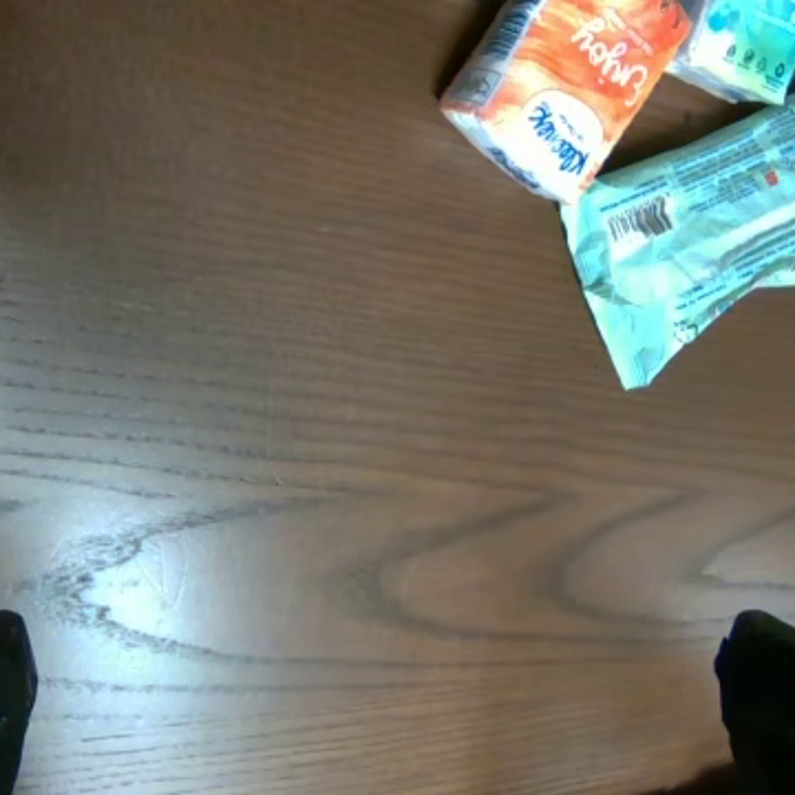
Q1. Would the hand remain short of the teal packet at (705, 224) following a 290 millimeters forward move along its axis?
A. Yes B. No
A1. B

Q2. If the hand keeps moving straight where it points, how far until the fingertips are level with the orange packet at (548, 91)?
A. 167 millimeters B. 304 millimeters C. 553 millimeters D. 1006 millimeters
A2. A

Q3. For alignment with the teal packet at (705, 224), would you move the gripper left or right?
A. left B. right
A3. B

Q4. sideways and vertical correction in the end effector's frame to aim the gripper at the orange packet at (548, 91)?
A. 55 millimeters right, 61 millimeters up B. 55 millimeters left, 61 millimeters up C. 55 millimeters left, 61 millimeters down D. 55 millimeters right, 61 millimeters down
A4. A

